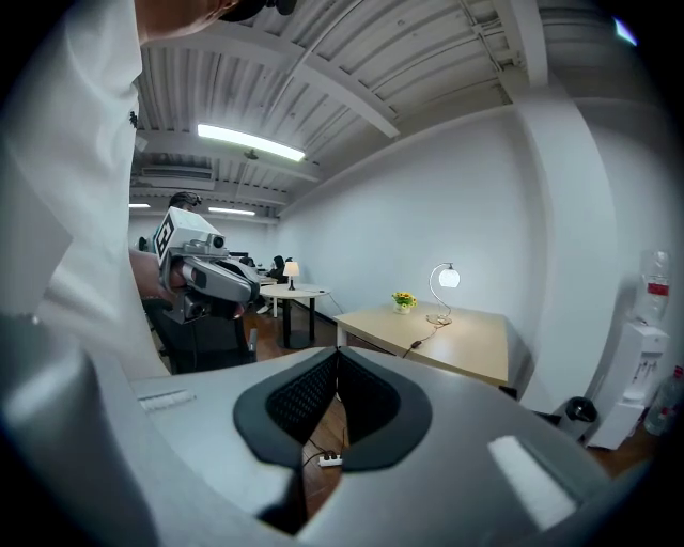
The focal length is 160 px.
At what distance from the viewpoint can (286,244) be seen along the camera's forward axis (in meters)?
4.226

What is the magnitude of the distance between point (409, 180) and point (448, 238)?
2.605 ft

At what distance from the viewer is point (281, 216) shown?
178.65 inches

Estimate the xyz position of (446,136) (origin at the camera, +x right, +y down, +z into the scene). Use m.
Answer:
(1.052, -1.358, 1.191)

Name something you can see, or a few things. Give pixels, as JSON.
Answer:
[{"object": "ribbed white ceiling", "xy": [352, 64]}]

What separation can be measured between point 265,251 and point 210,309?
18.088 ft

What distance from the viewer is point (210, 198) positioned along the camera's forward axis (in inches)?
147.83

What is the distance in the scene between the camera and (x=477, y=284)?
1.129 m

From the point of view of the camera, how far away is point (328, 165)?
2.524m

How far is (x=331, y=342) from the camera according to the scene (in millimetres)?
2049

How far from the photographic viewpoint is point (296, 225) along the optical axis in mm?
3769

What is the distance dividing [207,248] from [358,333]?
864 millimetres

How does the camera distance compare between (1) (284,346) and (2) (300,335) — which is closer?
(1) (284,346)

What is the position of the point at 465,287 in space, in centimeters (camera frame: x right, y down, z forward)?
(107.4, 16.2, 121.1)

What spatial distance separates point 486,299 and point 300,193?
368.8 centimetres

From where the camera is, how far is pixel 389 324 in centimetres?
95.2

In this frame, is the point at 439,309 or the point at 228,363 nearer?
the point at 228,363

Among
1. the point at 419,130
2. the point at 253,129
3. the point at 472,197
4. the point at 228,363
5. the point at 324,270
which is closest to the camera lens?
the point at 228,363
